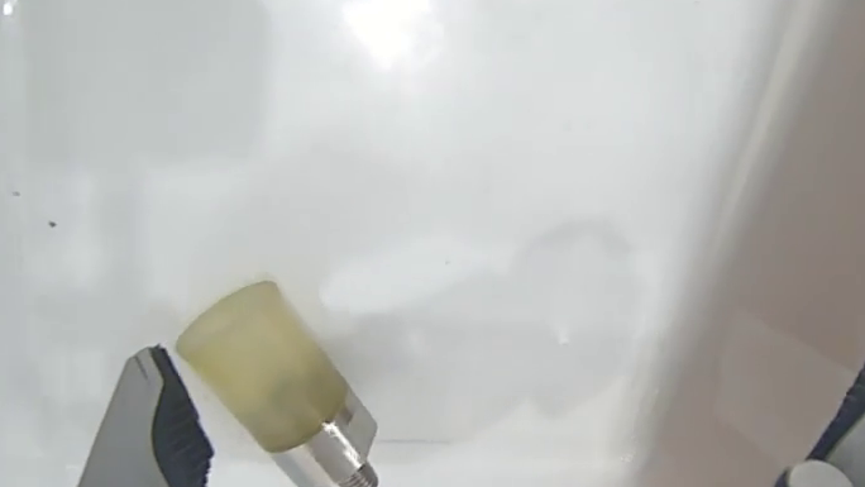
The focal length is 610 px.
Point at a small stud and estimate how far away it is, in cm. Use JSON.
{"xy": [281, 405], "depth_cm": 14.5}
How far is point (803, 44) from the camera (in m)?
0.157
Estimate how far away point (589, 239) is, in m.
0.168
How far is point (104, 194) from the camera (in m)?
0.129
